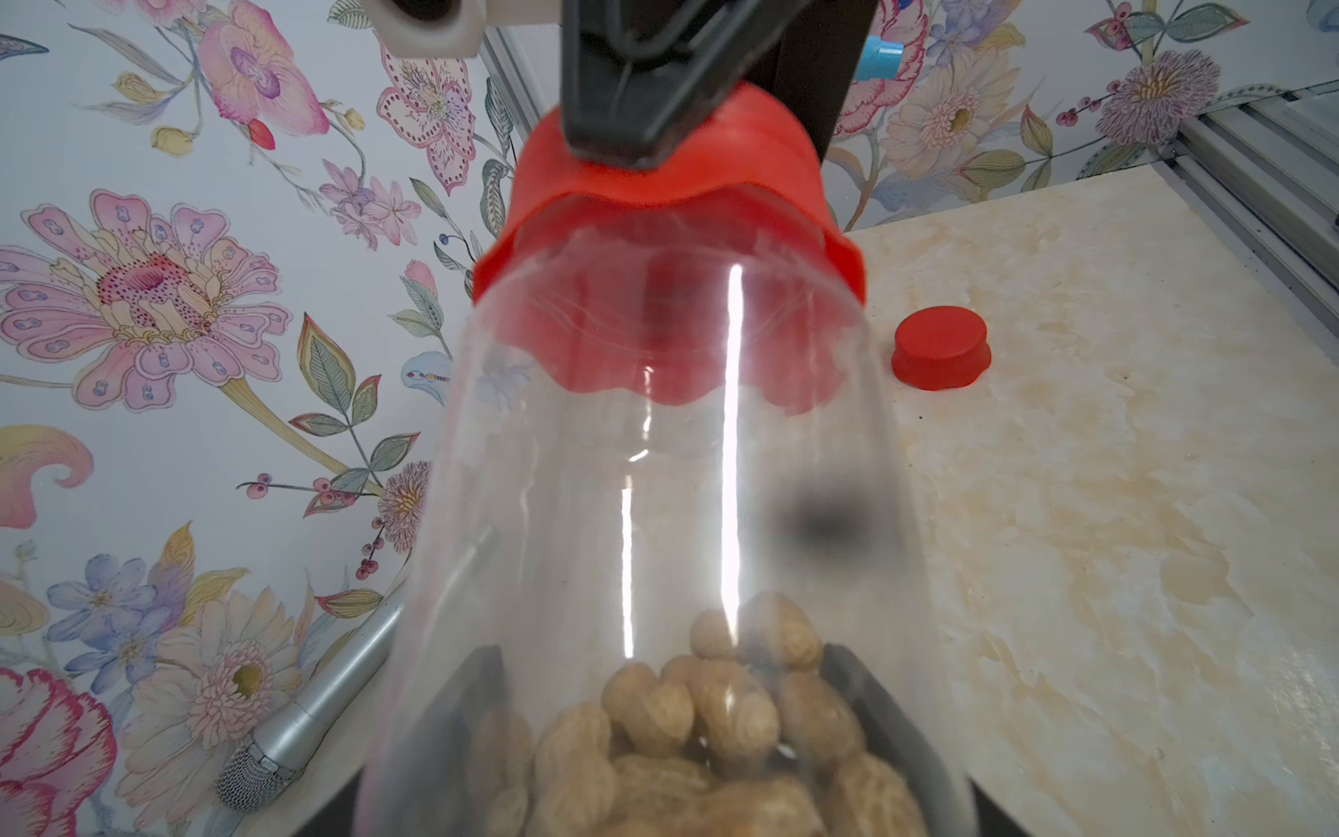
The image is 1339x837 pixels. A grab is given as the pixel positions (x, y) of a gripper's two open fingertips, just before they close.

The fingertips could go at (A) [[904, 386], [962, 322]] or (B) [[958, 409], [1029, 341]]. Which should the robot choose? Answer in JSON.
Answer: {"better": "A", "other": "misses"}

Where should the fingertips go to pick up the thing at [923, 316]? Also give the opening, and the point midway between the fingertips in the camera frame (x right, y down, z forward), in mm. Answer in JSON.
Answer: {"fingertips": [[881, 357], [1004, 352]], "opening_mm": 90, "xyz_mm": [234, -41, 398]}

